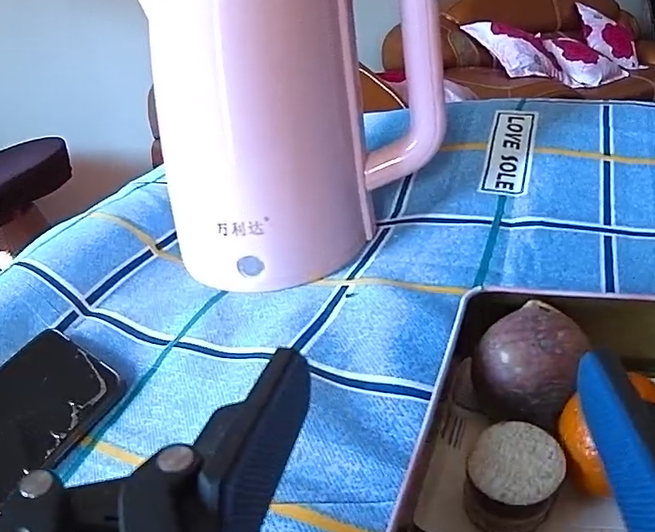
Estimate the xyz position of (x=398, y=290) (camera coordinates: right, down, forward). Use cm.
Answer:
(4.1, 1.4, 29.2)

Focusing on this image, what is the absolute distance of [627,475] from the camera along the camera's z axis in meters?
0.08

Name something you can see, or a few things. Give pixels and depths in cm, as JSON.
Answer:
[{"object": "pink kettle", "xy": [282, 107], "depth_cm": 27.6}, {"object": "dark purple round fruit", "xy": [532, 365], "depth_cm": 16.9}, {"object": "shallow metal tin", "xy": [632, 303], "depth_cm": 18.3}]

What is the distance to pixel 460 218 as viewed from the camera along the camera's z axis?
34.5 centimetres

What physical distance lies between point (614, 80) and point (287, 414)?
102.44 inches

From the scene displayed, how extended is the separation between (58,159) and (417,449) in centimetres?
165.8

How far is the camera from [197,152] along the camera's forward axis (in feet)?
0.94

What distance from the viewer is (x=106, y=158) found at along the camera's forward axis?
1997mm

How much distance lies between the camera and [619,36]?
2438mm

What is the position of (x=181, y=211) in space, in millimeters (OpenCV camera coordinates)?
(-94, -33, 316)

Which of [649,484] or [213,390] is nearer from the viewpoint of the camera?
[649,484]

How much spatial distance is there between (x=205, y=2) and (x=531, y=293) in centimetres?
22.1

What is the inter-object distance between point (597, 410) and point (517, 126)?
335mm

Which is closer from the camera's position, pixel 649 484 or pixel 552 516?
pixel 649 484

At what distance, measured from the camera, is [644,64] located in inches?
98.47

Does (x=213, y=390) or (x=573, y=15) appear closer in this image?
(x=213, y=390)

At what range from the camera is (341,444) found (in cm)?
20.1

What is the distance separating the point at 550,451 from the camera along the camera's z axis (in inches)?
5.88
